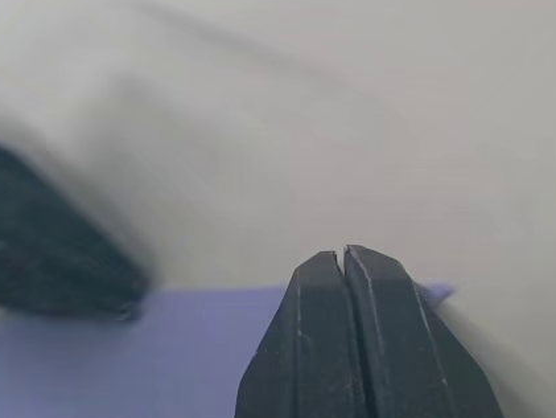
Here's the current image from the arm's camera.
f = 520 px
Operator: Estimate depth: the spot at (x=457, y=373).
A. 12 cm B. 6 cm
Robot: B. 6 cm
Operator: Checking: how far is the spot at (x=468, y=279) from my camera right now?
A. 10 cm B. 6 cm
Robot: A. 10 cm
Operator: How far are the spot at (x=296, y=336) and the spot at (x=79, y=218) from each other?
A. 10 cm B. 27 cm C. 6 cm D. 17 cm
Robot: C. 6 cm
